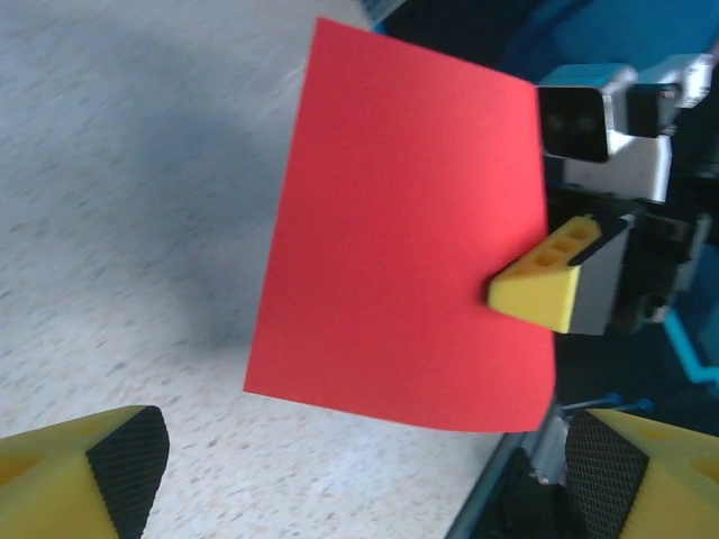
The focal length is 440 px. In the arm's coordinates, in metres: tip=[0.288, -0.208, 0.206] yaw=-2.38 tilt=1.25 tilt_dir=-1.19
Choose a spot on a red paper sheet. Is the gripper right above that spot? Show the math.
Red paper sheet: pixel (412, 193)
Spot straight below the gripper: (50, 498)
Gap right in the picture ≈ 0.041 m
Gap up in the picture ≈ 0.106 m
Picture right, in the arm's axes = (cos(yaw), sin(yaw)) = (cos(-2.38), sin(-2.38)) = (-0.724, -0.690)
Picture up, in the arm's axes = (-sin(yaw), cos(yaw)) = (0.690, -0.724)
Move = gap right * picture right + gap up * picture up = 0.041 * (-0.724, -0.690) + 0.106 * (0.690, -0.724) = (0.043, -0.105) m
New position = tip + move = (0.288, -0.208) + (0.043, -0.105) = (0.331, -0.313) m
Length of the move = sqrt(0.043^2 + (-0.105)^2) = 0.113 m
Lined up (within 0.02 m)? 0.113 >= 0.02, so no
